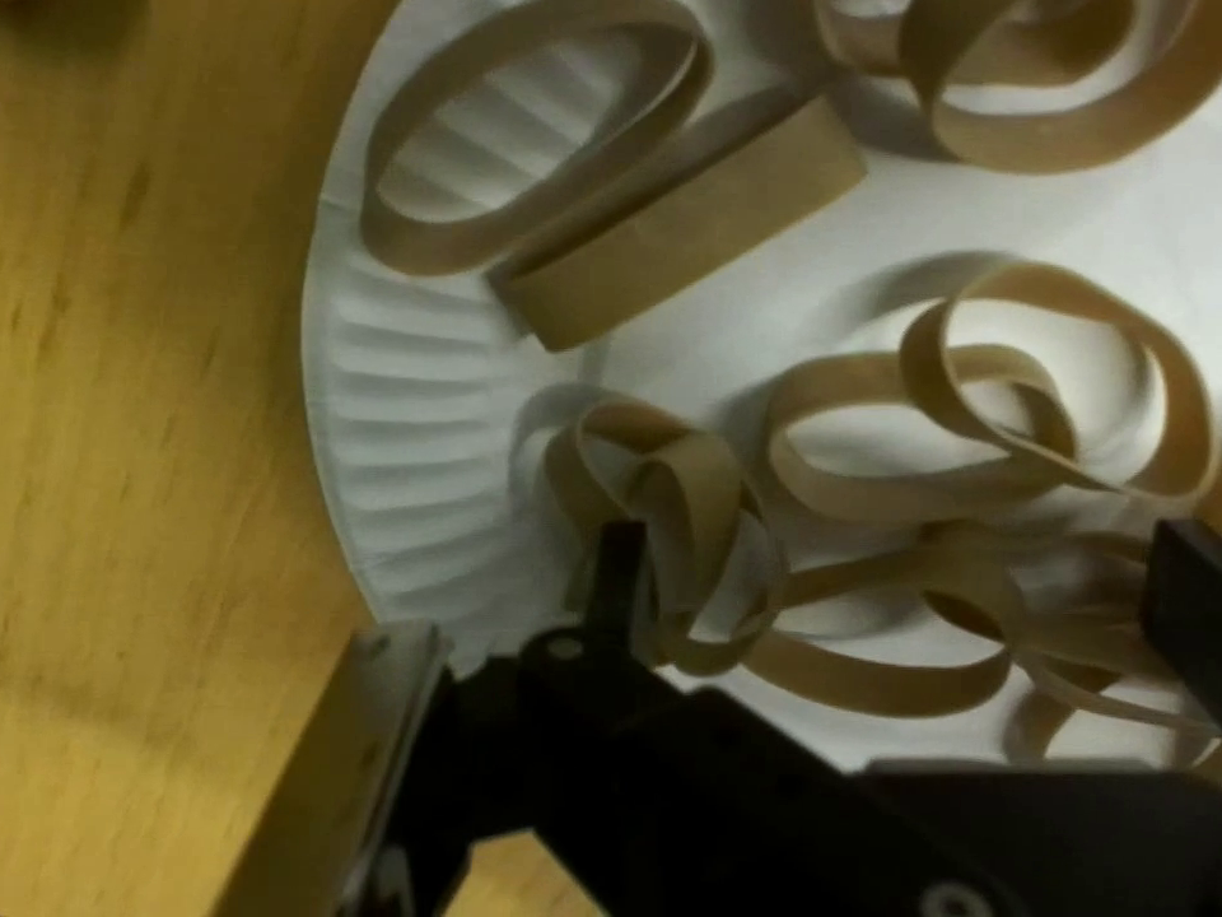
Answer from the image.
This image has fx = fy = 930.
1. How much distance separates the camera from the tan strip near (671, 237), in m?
0.143 m
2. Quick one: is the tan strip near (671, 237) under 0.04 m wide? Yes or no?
Yes
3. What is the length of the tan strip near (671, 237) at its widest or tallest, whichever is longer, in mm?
59 mm
